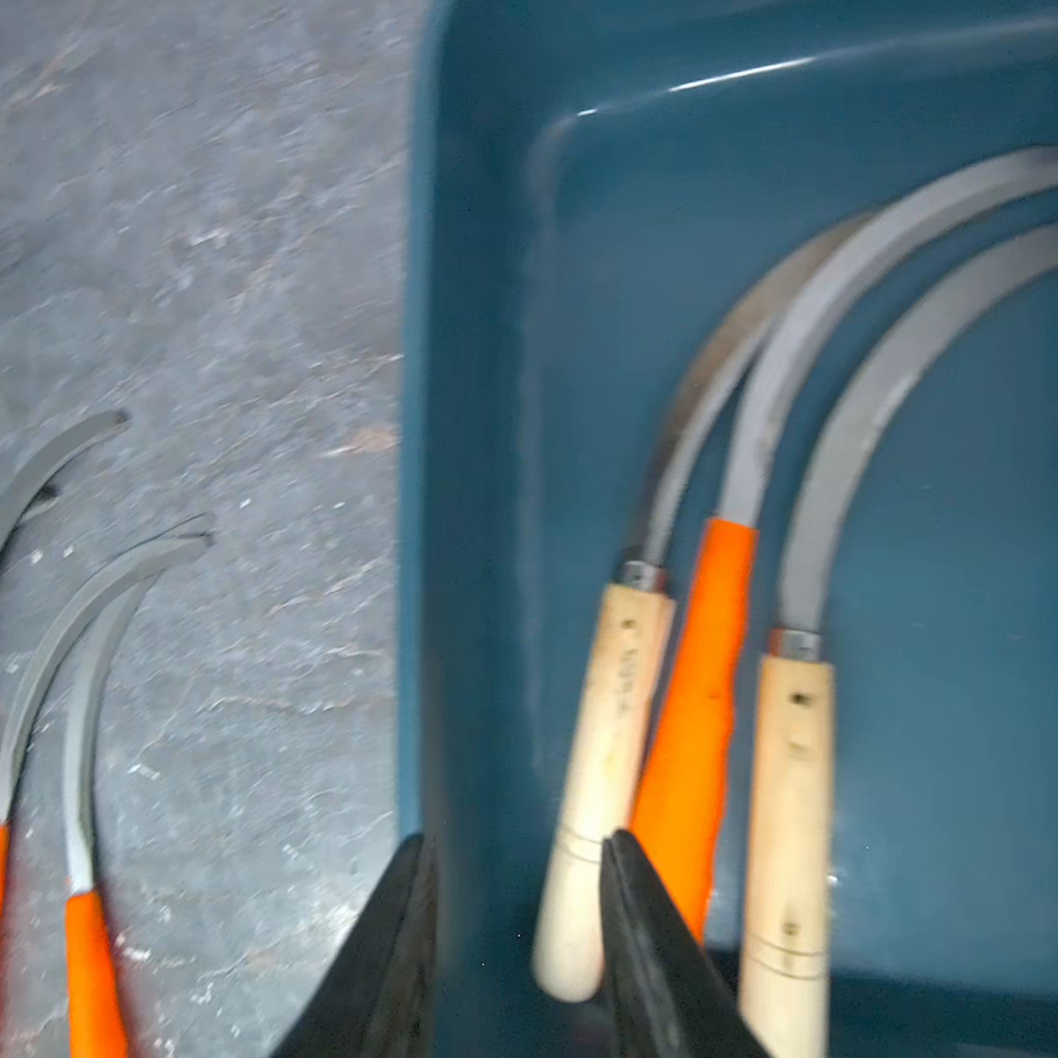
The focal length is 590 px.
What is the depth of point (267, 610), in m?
0.257
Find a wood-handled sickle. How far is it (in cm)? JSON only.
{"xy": [784, 942], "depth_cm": 17.0}
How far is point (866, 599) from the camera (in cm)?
19.5
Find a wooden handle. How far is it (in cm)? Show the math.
Position in the image: (631, 633)
Opposite edges: (564, 787), (632, 800)
Size in the image = sqrt((632 - 564)^2 + (800 - 787)^2) = 69 px
Actual size: about 2.2 cm
Distance = focal length * actual size / size in the image = 590 * 2.2 / 69 = 18.8 cm
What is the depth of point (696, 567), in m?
0.199
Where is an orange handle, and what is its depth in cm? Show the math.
Position in the image: (684, 784)
Opposite edges: (660, 721), (731, 733)
Size in the image = sqrt((731 - 660)^2 + (733 - 721)^2) = 72 px
Actual size: about 2.3 cm
Distance = focal length * actual size / size in the image = 590 * 2.3 / 72 = 18.8 cm
